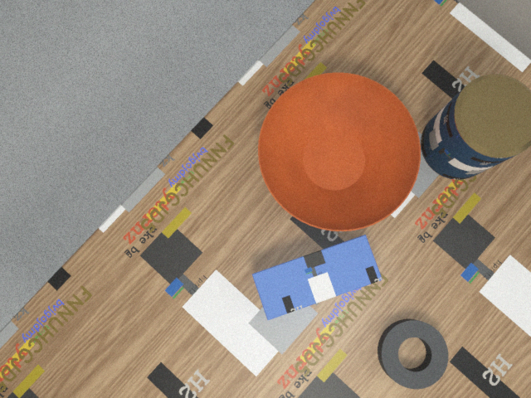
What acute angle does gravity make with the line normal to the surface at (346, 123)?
36°.
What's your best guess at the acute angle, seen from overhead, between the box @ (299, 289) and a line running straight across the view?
19°.
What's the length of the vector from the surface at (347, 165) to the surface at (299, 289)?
14.1 cm.
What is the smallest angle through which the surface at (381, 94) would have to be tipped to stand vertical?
37°.
